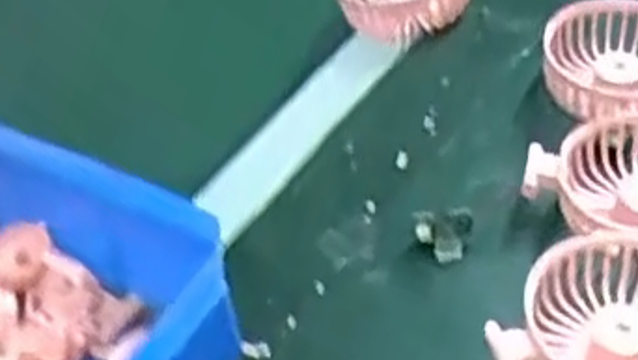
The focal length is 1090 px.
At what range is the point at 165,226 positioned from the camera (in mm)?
501

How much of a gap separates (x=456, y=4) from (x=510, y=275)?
202 millimetres

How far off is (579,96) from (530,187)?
80 millimetres

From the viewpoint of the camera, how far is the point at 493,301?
1.734 feet

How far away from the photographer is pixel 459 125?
0.619 meters

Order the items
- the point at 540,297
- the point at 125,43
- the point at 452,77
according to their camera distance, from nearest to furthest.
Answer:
1. the point at 540,297
2. the point at 452,77
3. the point at 125,43

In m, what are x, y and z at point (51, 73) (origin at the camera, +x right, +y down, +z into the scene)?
(-0.437, -0.174, 1.825)

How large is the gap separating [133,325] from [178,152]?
1.479 m

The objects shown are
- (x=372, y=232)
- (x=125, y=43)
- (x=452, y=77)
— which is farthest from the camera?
(x=125, y=43)

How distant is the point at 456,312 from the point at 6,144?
0.234 metres

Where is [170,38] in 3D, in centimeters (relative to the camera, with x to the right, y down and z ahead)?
(-23.4, -22.5, 174.9)

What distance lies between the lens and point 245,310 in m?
0.529

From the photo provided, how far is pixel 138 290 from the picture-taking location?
0.530 metres

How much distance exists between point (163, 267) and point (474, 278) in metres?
0.152

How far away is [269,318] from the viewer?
530 mm

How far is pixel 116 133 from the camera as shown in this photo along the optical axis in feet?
6.449

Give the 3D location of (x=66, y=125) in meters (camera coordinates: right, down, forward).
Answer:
(-0.434, -0.094, 1.923)

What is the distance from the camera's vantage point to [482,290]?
21.04 inches

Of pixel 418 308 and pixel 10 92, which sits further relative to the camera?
pixel 10 92

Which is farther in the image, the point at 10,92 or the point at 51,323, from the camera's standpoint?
the point at 10,92

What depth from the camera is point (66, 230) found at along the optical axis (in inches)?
21.62

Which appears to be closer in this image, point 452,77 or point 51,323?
point 51,323

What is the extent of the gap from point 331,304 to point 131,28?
126.1 cm
